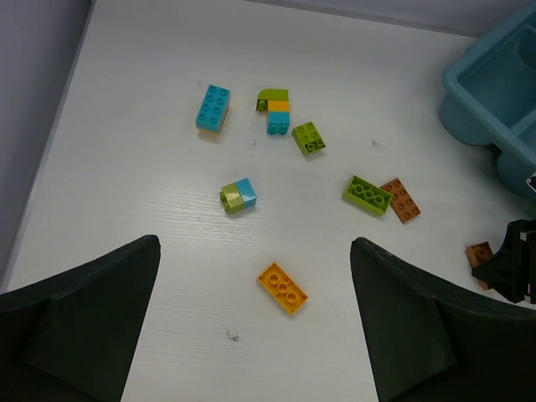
In the camera image, which side of the cyan brick at (214,105) is the hand on: right or left? -> Right.
Which horizontal direction, as seen in the wrist camera image, should the yellow-orange lego at (280,285) be moved so it's aligned with the gripper? -> Left.
Picture-wise, is the yellow-orange lego at (280,285) up or down from the cyan brick at (214,105)? -> Down.
Left or right: which way does the lime green brick at (362,193) travel to reach the yellow-orange lego at (280,285) in this shot? -> Left.
